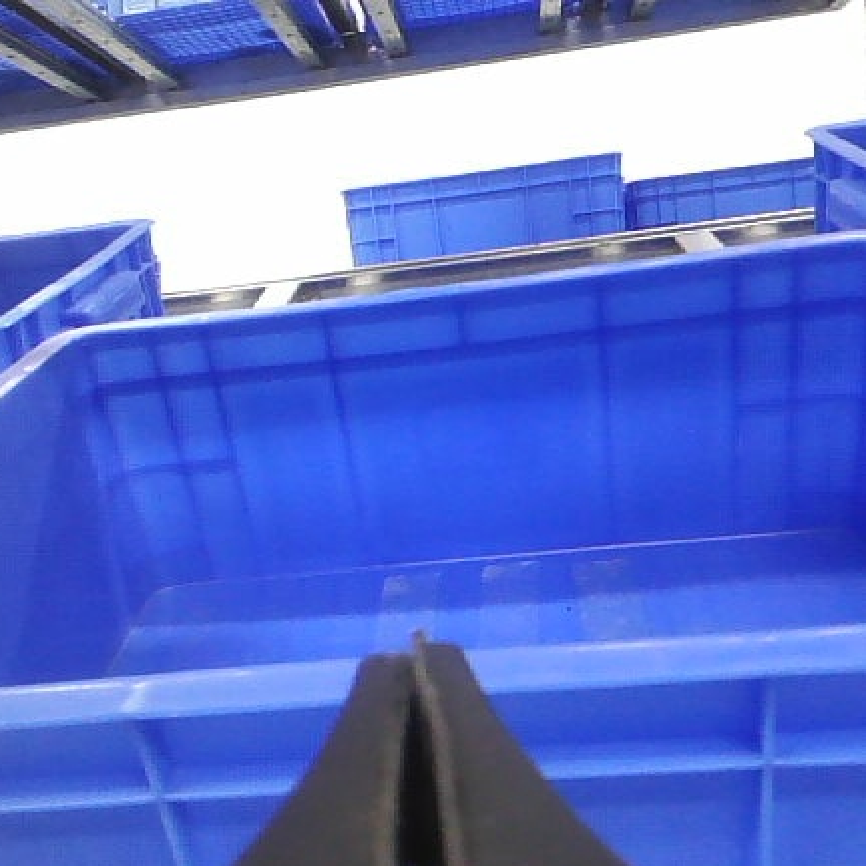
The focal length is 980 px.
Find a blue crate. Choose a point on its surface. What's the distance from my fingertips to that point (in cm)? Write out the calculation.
Where the fingertips would meet: at (419, 724), depth ≈ 11.7 cm
Blue crate: at (552, 200), depth ≈ 152.4 cm
Forward = object depth - fingertip depth = 152.4 - 11.7 = 140.7 cm
Right of the fingertips ≈ 24.3 cm
Down from the fingertips ≈ -42.8 cm
Straight-line distance = √(forward² + right² + down²) = √(140.7² + 24.3² + (-42.8)²) = 149.1 cm
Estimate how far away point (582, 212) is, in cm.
152.1
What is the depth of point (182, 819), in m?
0.236
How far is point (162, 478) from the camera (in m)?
0.549
